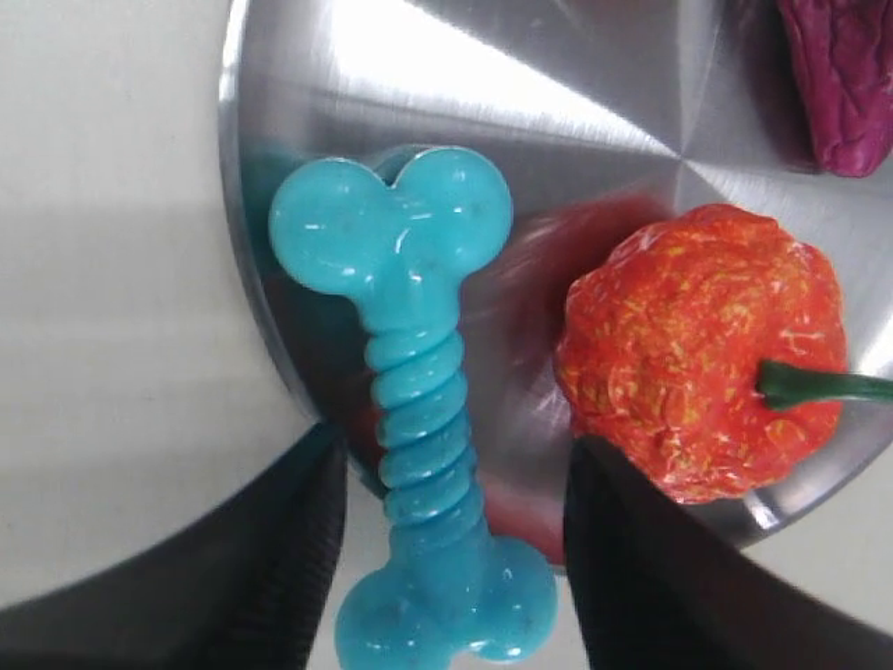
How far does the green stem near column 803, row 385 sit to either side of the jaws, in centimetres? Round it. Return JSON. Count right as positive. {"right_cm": 8}
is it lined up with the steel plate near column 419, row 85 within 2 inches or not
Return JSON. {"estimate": false}
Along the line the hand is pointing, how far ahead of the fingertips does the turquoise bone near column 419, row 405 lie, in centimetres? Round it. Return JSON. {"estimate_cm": 4}
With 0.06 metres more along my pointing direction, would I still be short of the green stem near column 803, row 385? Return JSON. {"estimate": false}
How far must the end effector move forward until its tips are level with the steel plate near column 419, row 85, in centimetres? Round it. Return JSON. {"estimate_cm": 9}
